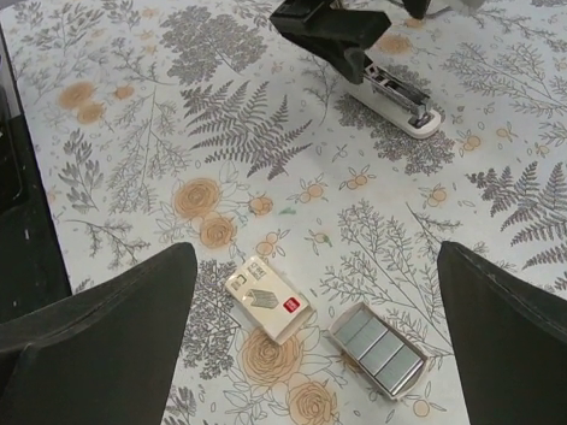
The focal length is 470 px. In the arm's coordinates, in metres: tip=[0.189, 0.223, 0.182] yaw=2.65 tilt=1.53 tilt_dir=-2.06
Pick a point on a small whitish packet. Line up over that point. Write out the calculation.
Small whitish packet: pixel (267, 297)
Spot straight below the gripper: (362, 393)
Gap right in the image: about -0.056 m
Gap up in the image: about 0.056 m
Image right, in the arm's axes = (cos(yaw), sin(yaw)) = (cos(2.65), sin(2.65)) = (-0.882, 0.472)
Image up, in the arm's axes = (-sin(yaw), cos(yaw)) = (-0.472, -0.882)
Move = gap right * image right + gap up * image up = -0.056 * (-0.882, 0.472) + 0.056 * (-0.472, -0.882) = (0.023, -0.076) m
Goal = tip + move = (0.189, 0.223) + (0.023, -0.076) = (0.212, 0.147) m
Length of the move = sqrt(0.023^2 + (-0.076)^2) = 0.079 m
Lined up before the move (within 0.02 m)? 0.079 >= 0.02, so no
